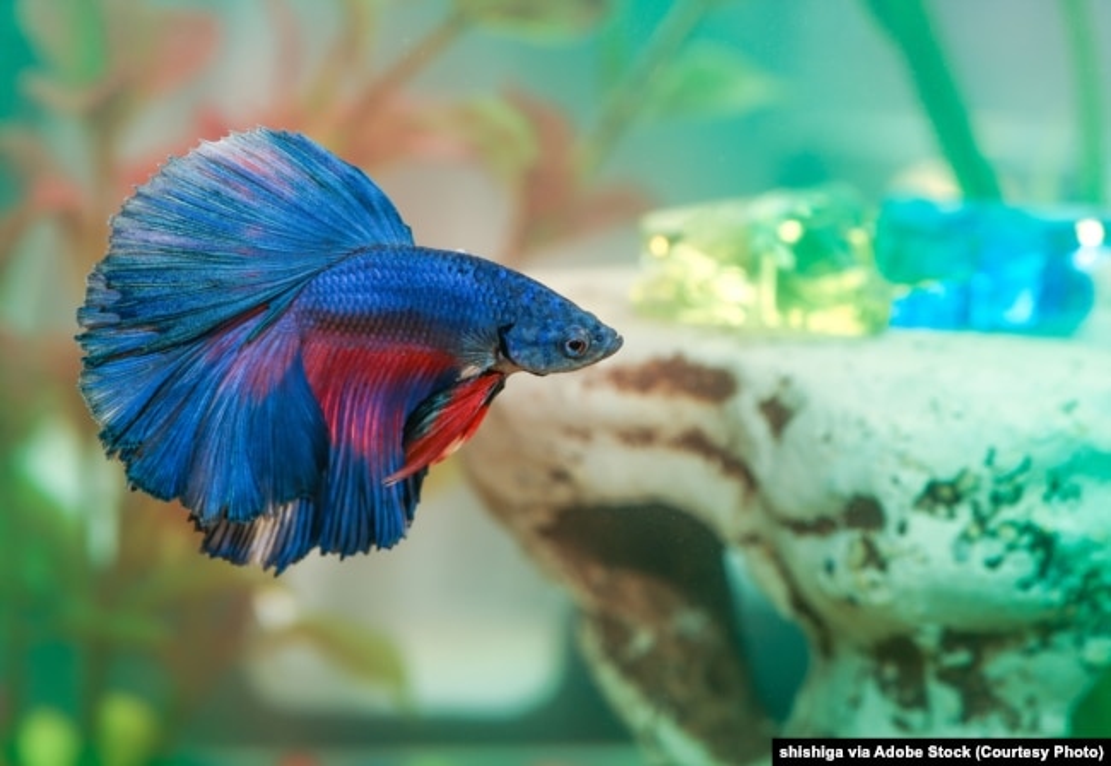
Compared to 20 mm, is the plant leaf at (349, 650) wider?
No

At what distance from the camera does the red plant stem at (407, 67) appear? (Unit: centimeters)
It's roughly 20.7 cm from the lens.

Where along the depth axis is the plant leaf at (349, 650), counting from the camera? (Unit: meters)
Approximately 0.220 m.

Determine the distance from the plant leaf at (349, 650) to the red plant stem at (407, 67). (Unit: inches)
About 3.7 in.

